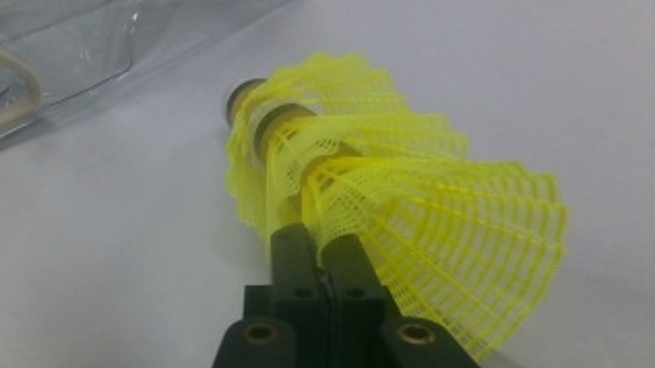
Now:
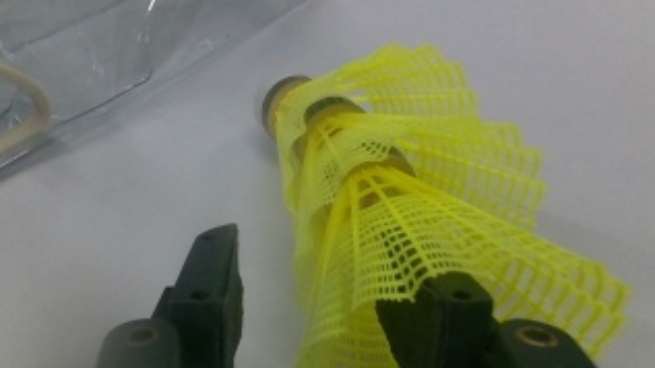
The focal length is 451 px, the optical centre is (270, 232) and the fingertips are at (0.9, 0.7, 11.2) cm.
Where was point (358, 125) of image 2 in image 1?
[311, 126]
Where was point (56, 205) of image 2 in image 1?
[40, 176]
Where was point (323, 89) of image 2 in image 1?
[278, 92]
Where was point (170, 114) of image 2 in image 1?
[146, 102]
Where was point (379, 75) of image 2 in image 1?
[322, 80]
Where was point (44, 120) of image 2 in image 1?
[35, 102]
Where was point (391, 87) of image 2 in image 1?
[335, 91]
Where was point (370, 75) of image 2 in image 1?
[315, 80]
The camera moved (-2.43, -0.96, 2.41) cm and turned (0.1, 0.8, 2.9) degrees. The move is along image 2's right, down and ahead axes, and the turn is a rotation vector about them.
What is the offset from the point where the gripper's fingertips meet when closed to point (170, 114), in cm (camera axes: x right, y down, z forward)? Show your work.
Match in image 1: (146, 102)
Lens distortion: small
With the camera's turn undone = (146, 102) rotated by (-0.1, -0.8, -2.9) degrees = (133, 109)
Shift in x = 133 - 170 = -37 px
Pixels from centre = 133 - 270 = -137 px
Depth = (focal length · move right - pixels from centre · move ahead) / shift = (451 · (-2.43) - (-137) · 2.41) / (-37) = (-1095.93 - (-330.17)) / (-37) = -765.76 / (-37) = 20.7 cm
Right of the camera = (x - centre x) · depth / focal length = (170 - 270) · 20.7 / 451 = -4.6 cm
Down from the camera = (y - centre y) · depth / focal length = (114 - 232) · 20.7 / 451 = -5.4 cm
Offset = (right, down, depth) - fingertips = (-4.6, -5.4, 20.7) - (0.9, 0.7, 11.2) = (-5.5, -6.1, 9.5) cm
Between the fingers? no
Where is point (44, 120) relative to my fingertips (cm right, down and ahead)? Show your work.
Match in image 1: (35, 102)
Lens distortion: small, but the shift is too small to rely on once the turn is undone
Estimated depth ≈ 19.7 cm
Right of the camera = (x - centre x) · depth / focal length = (44 - 270) · 19.7 / 451 = -9.9 cm
Down from the camera = (y - centre y) · depth / focal length = (120 - 232) · 19.7 / 451 = -4.9 cm
Offset = (right, down, depth) - fingertips = (-9.9, -4.9, 19.7) - (0.9, 0.7, 11.2) = (-10.8, -5.6, 8.5) cm
Between the fingers? no
